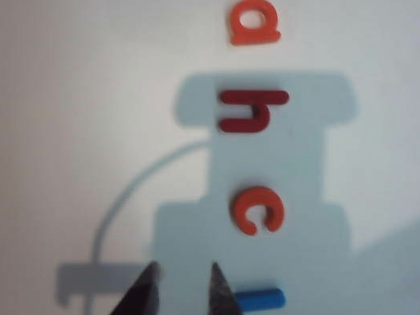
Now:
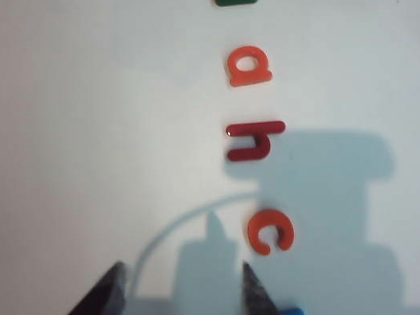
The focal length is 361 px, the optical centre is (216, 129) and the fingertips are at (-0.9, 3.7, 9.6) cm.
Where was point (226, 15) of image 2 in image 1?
out of view
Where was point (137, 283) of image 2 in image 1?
[101, 246]
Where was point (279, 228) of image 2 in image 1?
[269, 208]
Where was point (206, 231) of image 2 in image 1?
[187, 198]
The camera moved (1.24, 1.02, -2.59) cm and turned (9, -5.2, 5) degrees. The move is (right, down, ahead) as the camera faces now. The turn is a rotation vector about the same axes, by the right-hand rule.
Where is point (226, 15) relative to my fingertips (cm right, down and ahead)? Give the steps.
Same point in image 1: out of view, so can't triangulate
Depth ~ 20.9 cm
Right of the camera = (x - centre x) * depth / focal length = (226 - 216) * 20.9 / 361 = 0.6 cm
Down from the camera = (y - centre y) * depth / focal length = (15 - 129) * 20.9 / 361 = -6.6 cm
Offset = (right, down, depth) - fingertips = (0.6, -6.6, 20.9) - (-0.9, 3.7, 9.6) = (1.5, -10.3, 11.3) cm
Between the fingers? no
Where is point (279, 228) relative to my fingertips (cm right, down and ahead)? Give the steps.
Same point in image 1: (269, 208)
Lens distortion: small
With the camera's turn undone = (269, 208) rotated by (-9, 5.2, -5) degrees = (316, 265)
Disparity in x = 316 - 279 = 37 px
Pixels from centre = 316 - 216 = 100 px
Depth = (focal length * move right - pixels from centre * move ahead) / disparity = (361 * 1.24 - 100 * (-2.59)) / 37 = (447.64 - (-259)) / 37 = 706.64 / 37 = 19.1 cm
Right of the camera = (x - centre x) * depth / focal length = (279 - 216) * 19.1 / 361 = 3.3 cm
Down from the camera = (y - centre y) * depth / focal length = (228 - 129) * 19.1 / 361 = 5.2 cm
Offset = (right, down, depth) - fingertips = (3.3, 5.2, 19.1) - (-0.9, 3.7, 9.6) = (4.2, 1.5, 9.5) cm
Between the fingers? no
